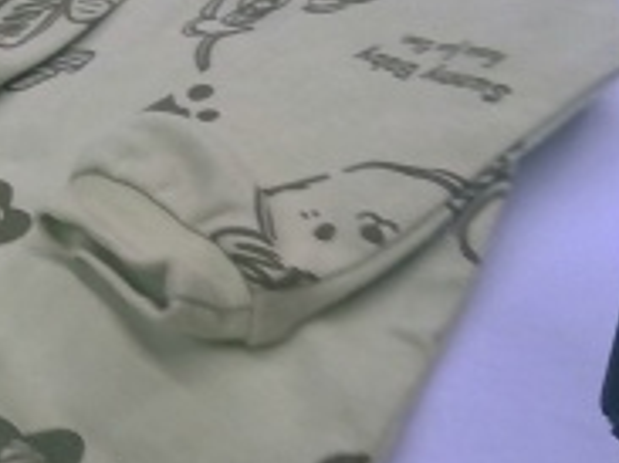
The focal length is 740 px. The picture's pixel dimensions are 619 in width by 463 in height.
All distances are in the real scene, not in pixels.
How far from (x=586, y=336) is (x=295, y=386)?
64 millimetres

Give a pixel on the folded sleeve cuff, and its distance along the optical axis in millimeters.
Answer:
(150, 245), 165 millimeters

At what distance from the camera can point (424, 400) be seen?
6.15 inches

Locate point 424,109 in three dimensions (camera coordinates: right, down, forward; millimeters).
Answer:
(28, -31, 197)

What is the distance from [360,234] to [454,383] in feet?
0.127

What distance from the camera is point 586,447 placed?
0.493 feet

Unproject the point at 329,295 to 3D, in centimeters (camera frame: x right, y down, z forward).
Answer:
(0.4, 1.4, 16.4)

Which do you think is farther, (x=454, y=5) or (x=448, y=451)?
(x=454, y=5)

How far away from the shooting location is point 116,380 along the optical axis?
154 mm

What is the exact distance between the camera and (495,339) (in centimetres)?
16.7

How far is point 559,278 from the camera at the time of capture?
179 millimetres

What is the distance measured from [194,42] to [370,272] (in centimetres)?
11.2

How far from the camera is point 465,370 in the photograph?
16.2 centimetres

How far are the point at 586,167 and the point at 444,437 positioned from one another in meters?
0.089

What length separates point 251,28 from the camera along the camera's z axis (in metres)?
0.242

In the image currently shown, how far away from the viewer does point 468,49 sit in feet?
0.679

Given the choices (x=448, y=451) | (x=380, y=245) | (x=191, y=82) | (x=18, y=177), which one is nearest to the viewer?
(x=448, y=451)

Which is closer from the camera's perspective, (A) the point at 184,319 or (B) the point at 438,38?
(A) the point at 184,319
